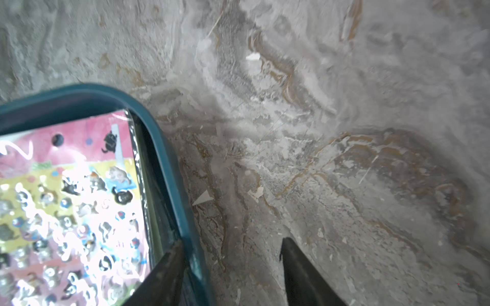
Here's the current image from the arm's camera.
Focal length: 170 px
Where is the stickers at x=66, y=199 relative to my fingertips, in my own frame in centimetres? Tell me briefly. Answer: 11.3 centimetres left, 1.1 centimetres up and 2.4 centimetres forward.
